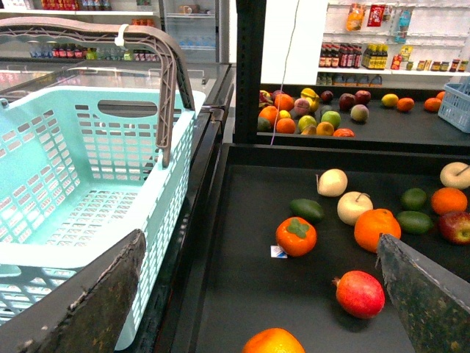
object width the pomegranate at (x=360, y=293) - 8 cm
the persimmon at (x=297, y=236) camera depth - 62 cm
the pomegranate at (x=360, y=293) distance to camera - 50 cm
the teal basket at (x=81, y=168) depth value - 55 cm
